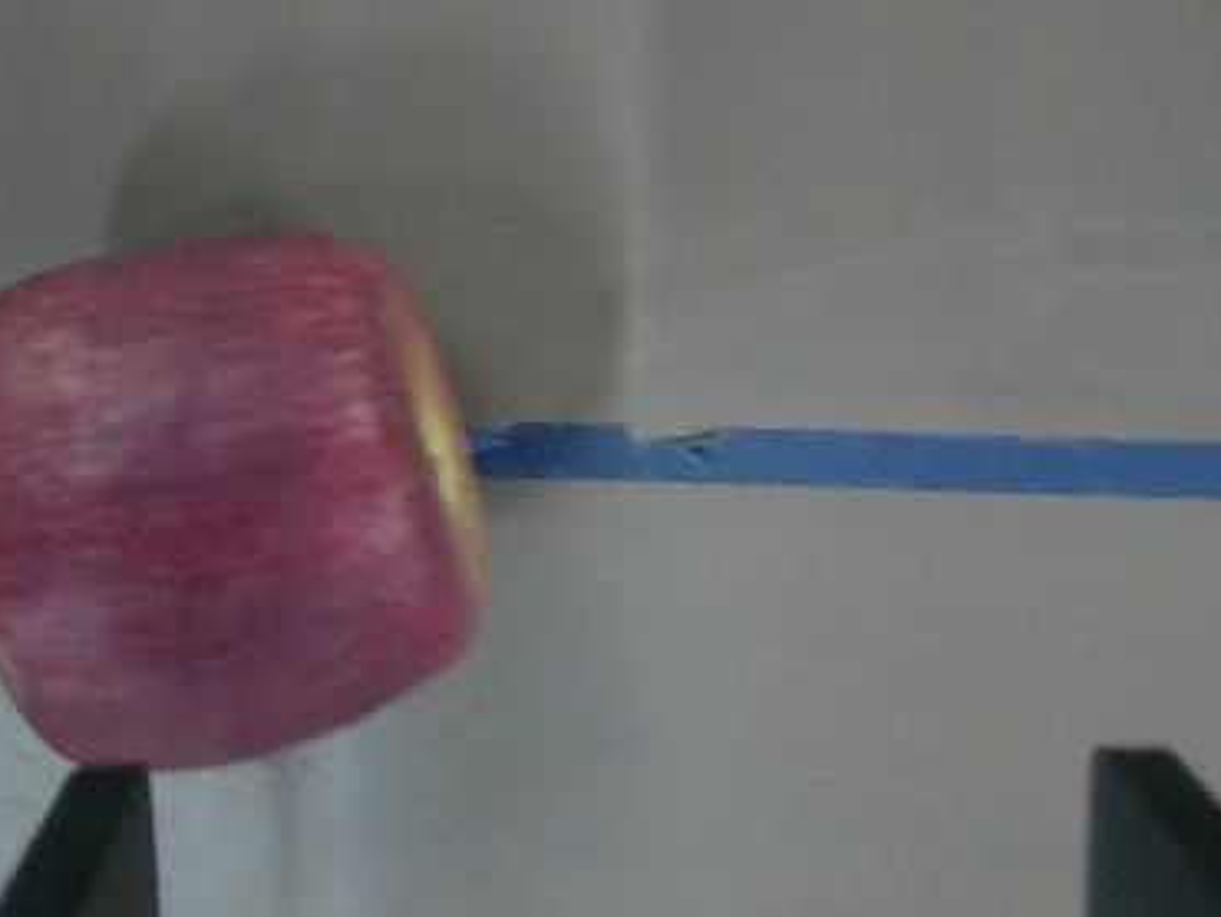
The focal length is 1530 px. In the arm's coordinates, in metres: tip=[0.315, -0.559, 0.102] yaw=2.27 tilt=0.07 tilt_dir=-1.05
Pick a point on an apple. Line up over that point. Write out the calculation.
Apple: at (209, 486)
Where the gripper would land: (611, 519)
Error right in the image ≈ -0.053 m
Error up in the image ≈ 0.021 m
Image right, in the arm's axes = (cos(yaw), sin(yaw)) = (cos(2.27), sin(2.27)) = (-0.644, 0.765)
Image up, in the arm's axes = (-sin(yaw), cos(yaw)) = (-0.765, -0.644)
Move = error right × image right + error up × image up = -0.053 × (-0.644, 0.765) + 0.021 × (-0.765, -0.644) = (0.018, -0.054) m
New position = tip + move = (0.315, -0.559) + (0.018, -0.054) = (0.333, -0.613) m
Distance to move = √(0.018² + (-0.054)²) = 0.057 m
Lined up before the move (within 0.02 m)? 0.057 ≥ 0.02, so no
